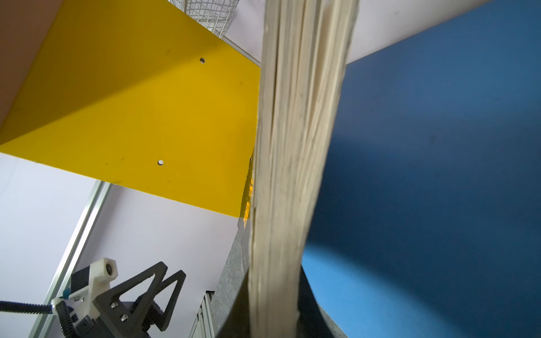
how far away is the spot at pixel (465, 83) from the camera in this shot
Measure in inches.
It's about 4.2in away.
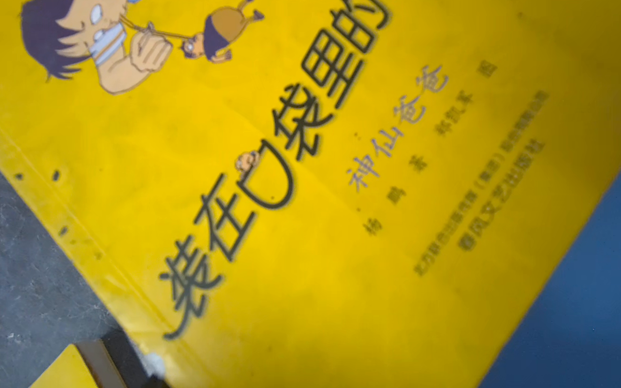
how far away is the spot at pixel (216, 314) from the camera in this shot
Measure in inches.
It's about 2.7in away.
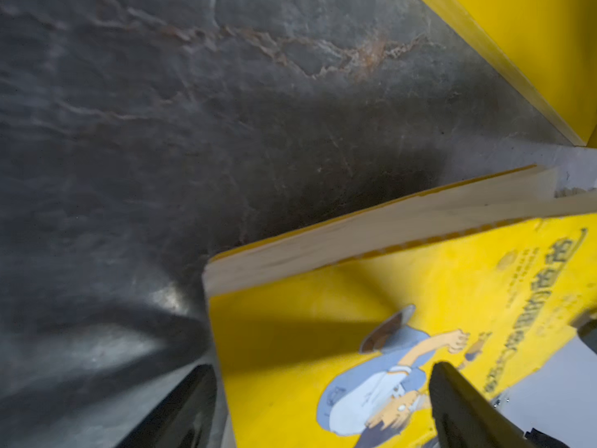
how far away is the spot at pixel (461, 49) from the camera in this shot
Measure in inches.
It's about 5.5in away.
